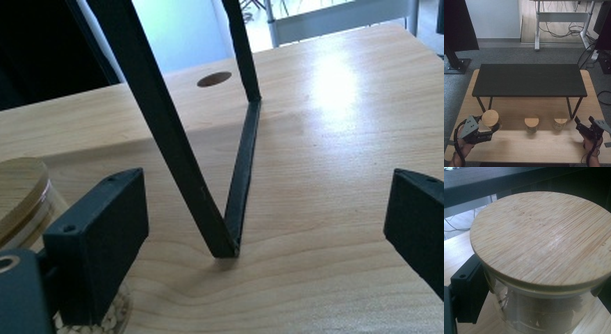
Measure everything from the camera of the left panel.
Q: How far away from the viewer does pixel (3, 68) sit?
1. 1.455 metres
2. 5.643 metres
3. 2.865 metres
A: 1
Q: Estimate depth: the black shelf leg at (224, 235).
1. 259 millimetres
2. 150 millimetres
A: 2
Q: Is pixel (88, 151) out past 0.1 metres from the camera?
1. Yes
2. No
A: 1
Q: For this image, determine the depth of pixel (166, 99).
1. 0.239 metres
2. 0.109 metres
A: 2
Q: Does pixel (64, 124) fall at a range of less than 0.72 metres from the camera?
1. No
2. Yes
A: 2
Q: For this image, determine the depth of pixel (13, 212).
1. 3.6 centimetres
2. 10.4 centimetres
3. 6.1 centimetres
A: 2
